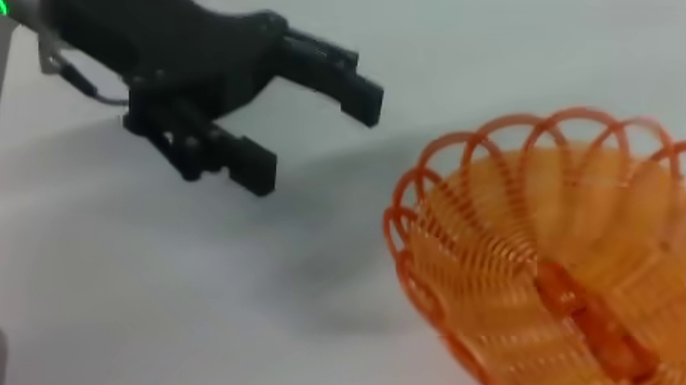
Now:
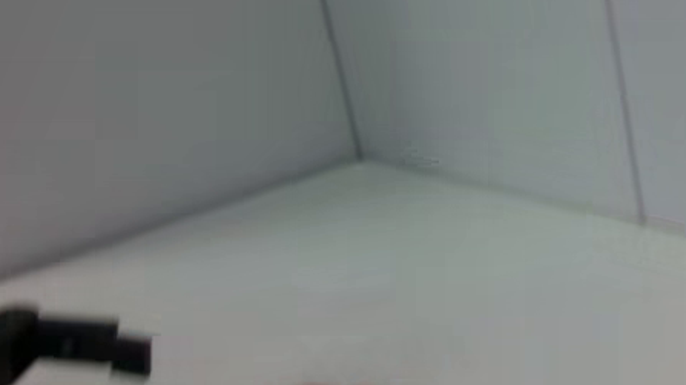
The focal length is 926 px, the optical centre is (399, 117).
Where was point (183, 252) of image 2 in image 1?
out of view
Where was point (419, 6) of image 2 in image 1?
out of view
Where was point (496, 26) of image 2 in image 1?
out of view
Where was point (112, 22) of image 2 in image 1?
out of view
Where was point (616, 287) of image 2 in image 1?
out of view
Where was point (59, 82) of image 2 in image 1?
out of view
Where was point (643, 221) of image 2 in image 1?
out of view
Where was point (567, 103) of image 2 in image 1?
out of view
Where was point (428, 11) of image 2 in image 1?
out of view
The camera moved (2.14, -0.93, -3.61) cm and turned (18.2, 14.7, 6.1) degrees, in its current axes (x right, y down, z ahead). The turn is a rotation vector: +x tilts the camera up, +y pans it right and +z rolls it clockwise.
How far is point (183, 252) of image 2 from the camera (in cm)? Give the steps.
Match in image 1: out of view, so can't triangulate
Depth ≈ 79.4 cm
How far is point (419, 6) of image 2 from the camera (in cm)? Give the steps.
Match in image 1: out of view, so can't triangulate
Depth ≈ 81.7 cm
